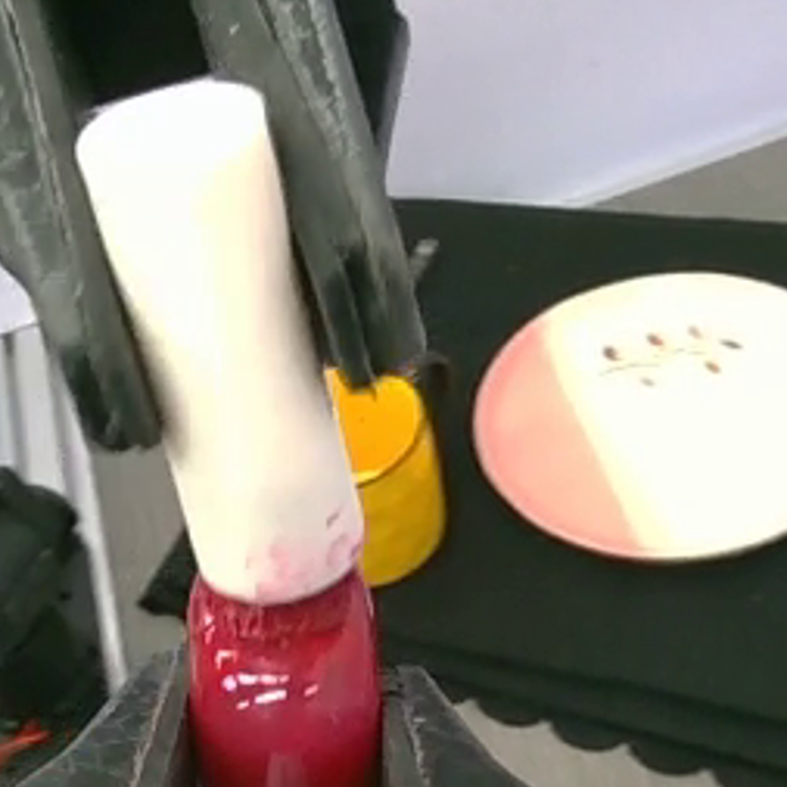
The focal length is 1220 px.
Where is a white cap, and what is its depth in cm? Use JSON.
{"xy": [178, 163], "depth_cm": 8.8}
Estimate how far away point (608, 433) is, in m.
0.660
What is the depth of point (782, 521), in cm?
59.2
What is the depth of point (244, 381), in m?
0.101
